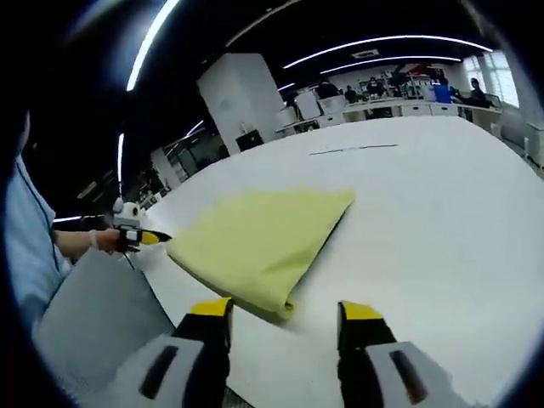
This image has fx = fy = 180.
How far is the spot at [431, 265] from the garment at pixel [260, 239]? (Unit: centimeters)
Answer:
22 centimeters
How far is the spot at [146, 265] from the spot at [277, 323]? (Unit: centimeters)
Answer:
39 centimeters
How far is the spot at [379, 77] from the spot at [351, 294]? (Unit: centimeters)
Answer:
626 centimeters
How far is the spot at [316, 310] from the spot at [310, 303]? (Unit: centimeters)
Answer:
1 centimeter
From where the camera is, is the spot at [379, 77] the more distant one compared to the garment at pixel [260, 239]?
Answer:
yes
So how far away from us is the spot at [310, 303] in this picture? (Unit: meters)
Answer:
0.15 meters
